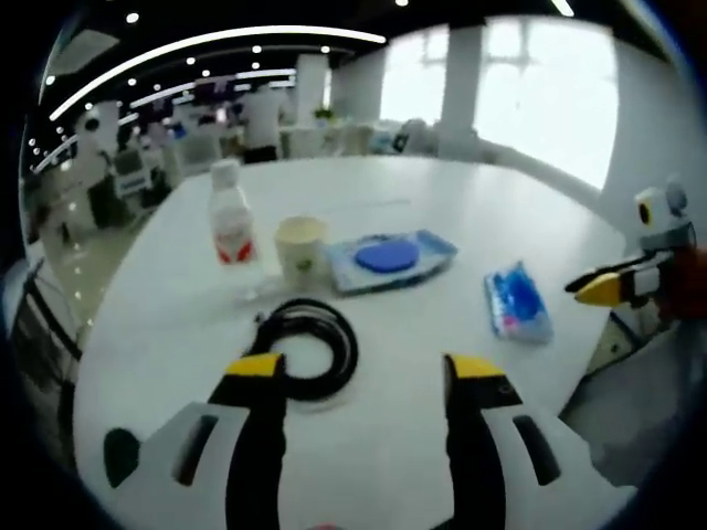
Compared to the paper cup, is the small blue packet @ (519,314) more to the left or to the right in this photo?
right
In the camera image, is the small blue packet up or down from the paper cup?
down
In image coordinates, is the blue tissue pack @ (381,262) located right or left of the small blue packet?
left
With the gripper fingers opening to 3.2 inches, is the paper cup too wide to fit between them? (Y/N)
N.
